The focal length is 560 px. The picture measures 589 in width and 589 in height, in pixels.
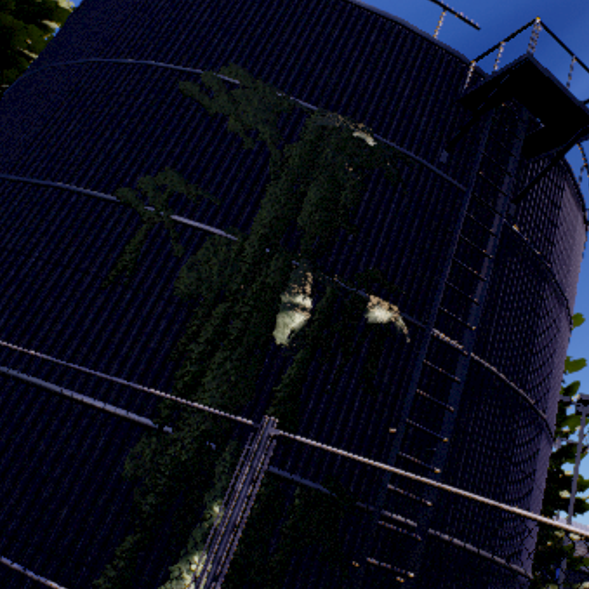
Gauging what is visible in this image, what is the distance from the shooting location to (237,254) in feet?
30.7

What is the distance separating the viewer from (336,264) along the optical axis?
9.63 metres

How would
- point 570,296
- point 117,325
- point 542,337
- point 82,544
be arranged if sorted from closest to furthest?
1. point 82,544
2. point 117,325
3. point 542,337
4. point 570,296

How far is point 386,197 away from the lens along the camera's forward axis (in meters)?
10.2

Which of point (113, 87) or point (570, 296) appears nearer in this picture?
point (113, 87)

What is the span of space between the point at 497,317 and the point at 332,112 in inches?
207

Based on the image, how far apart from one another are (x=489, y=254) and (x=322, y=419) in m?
4.61

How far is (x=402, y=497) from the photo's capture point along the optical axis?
924 cm

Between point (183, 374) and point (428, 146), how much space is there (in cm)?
630

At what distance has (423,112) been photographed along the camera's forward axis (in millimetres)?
10915

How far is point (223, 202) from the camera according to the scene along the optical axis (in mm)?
9693

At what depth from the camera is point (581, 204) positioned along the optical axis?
14212mm

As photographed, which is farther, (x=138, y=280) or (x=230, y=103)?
(x=230, y=103)

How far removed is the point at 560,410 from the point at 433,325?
52.5 feet

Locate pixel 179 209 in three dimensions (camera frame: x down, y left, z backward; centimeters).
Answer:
(-150, 190, -969)

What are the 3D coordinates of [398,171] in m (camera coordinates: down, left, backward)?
(-2.41, -2.03, -10.39)

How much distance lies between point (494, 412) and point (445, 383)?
150cm

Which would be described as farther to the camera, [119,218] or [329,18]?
[329,18]

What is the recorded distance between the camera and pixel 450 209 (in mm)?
10674

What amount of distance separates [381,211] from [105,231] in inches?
187

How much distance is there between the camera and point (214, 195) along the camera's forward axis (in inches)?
384

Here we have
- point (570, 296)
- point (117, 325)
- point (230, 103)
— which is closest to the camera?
point (117, 325)

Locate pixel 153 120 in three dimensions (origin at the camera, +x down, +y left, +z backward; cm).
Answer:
(-329, 258, -1051)
